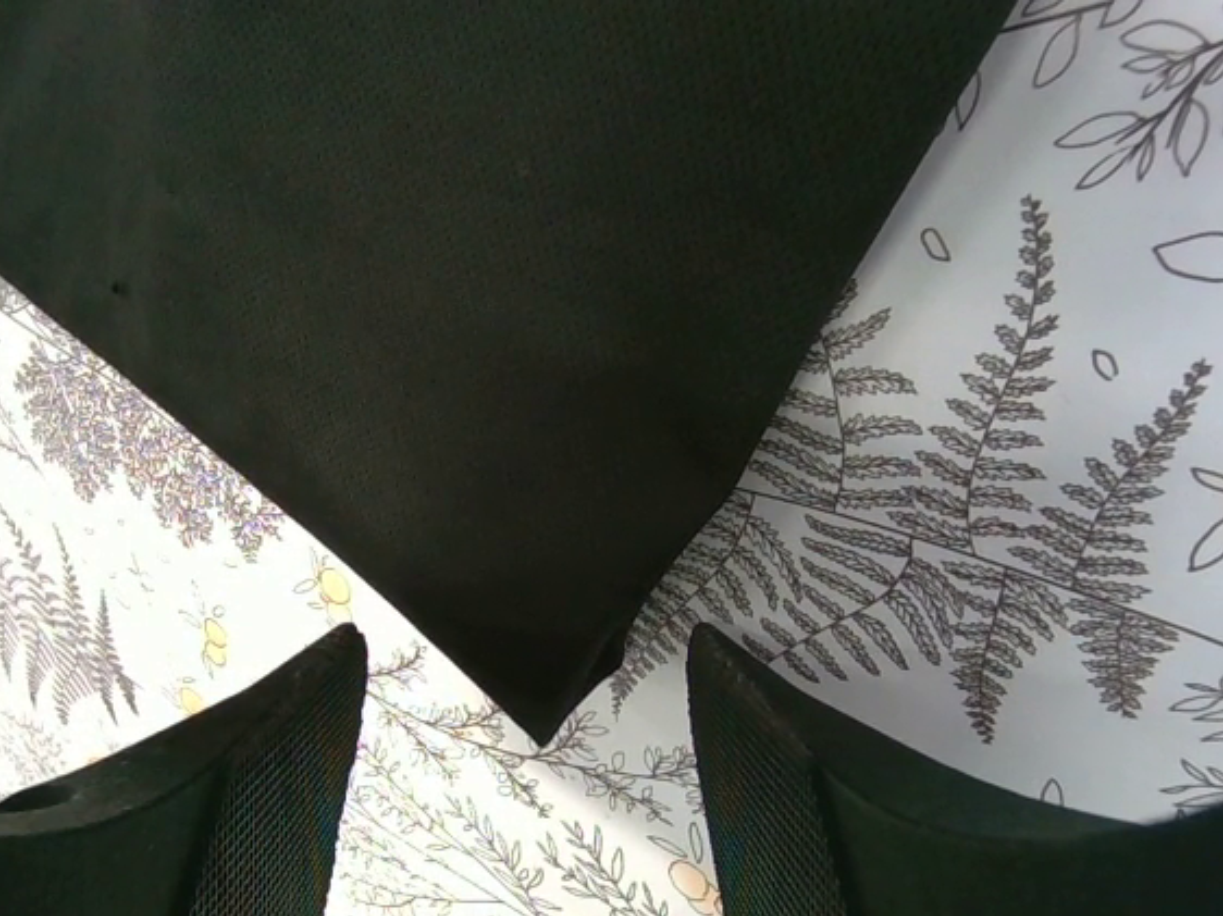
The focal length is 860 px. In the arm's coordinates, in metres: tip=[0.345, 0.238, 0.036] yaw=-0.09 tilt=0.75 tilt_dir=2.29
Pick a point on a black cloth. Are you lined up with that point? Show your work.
Black cloth: at (484, 273)
Spot straight below the gripper: (540, 630)
Gap right in the picture ≈ -0.014 m
Gap up in the picture ≈ 0.060 m
Picture right, in the arm's axes = (cos(yaw), sin(yaw)) = (cos(-0.09), sin(-0.09)) = (0.996, -0.090)
Picture up, in the arm's axes = (-sin(yaw), cos(yaw)) = (0.090, 0.996)
Move = gap right × picture right + gap up × picture up = -0.014 × (0.996, -0.090) + 0.060 × (0.090, 0.996) = (-0.009, 0.061) m
Goal = tip + move = (0.345, 0.238) + (-0.009, 0.061) = (0.336, 0.299) m
Length of the move = √((-0.009)² + 0.061²) = 0.062 m
Lined up (within 0.02 m)? 0.062 ≥ 0.02, so no
